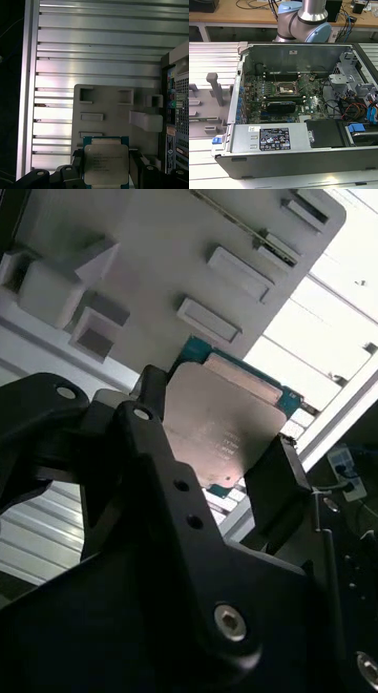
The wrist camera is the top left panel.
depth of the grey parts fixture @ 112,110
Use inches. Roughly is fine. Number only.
15
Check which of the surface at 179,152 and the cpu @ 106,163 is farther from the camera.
surface at 179,152
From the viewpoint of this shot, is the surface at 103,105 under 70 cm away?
yes
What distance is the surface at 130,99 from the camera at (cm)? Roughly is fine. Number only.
36
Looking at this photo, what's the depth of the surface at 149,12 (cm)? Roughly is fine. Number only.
41
